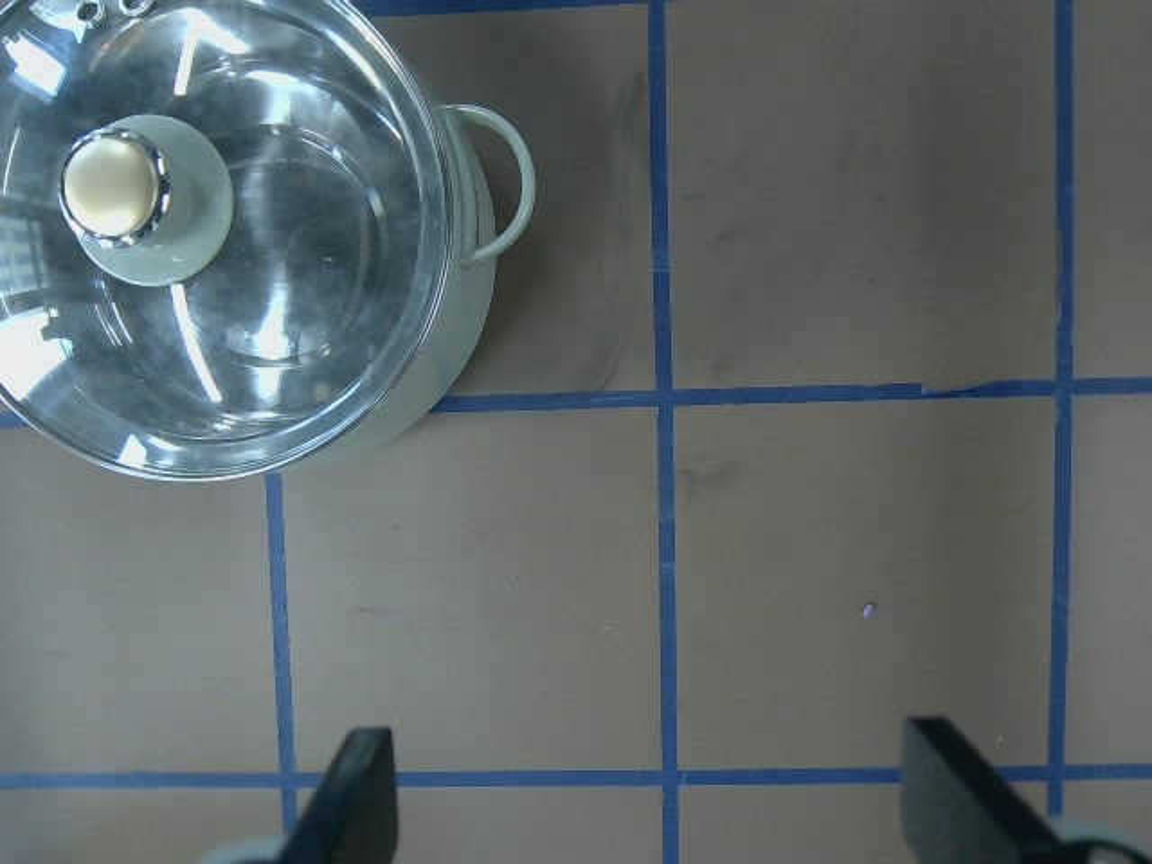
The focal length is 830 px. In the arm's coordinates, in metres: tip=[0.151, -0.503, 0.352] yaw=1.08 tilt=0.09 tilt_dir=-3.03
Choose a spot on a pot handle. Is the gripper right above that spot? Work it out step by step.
Pot handle: at (477, 116)
Going straight down, the gripper lands at: (631, 515)
Error right in the image ≈ -0.066 m
Error up in the image ≈ 0.198 m
Image right, in the arm's axes = (cos(yaw), sin(yaw)) = (cos(1.08), sin(1.08)) = (0.471, 0.882)
Image up, in the arm's axes = (-sin(yaw), cos(yaw)) = (-0.882, 0.471)
Move = error right × image right + error up × image up = -0.066 × (0.471, 0.882) + 0.198 × (-0.882, 0.471) = (-0.206, 0.035) m
Goal = tip + move = (0.151, -0.503) + (-0.206, 0.035) = (-0.055, -0.468) m
Length of the move = √((-0.206)² + 0.035²) = 0.209 m
Lined up (within 0.02 m)? 0.209 ≥ 0.02, so no
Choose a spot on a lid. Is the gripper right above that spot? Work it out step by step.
Lid: at (225, 216)
Going straight down, the gripper lands at: (631, 515)
Error right in the image ≈ -0.165 m
Error up in the image ≈ 0.146 m
Image right, in the arm's axes = (cos(yaw), sin(yaw)) = (cos(1.08), sin(1.08)) = (0.471, 0.882)
Image up, in the arm's axes = (-sin(yaw), cos(yaw)) = (-0.882, 0.471)
Move = error right × image right + error up × image up = -0.165 × (0.471, 0.882) + 0.146 × (-0.882, 0.471) = (-0.206, -0.077) m
Goal = tip + move = (0.151, -0.503) + (-0.206, -0.077) = (-0.055, -0.580) m
Length of the move = √((-0.206)² + (-0.077)²) = 0.220 m
Lined up (within 0.02 m)? 0.220 ≥ 0.02, so no
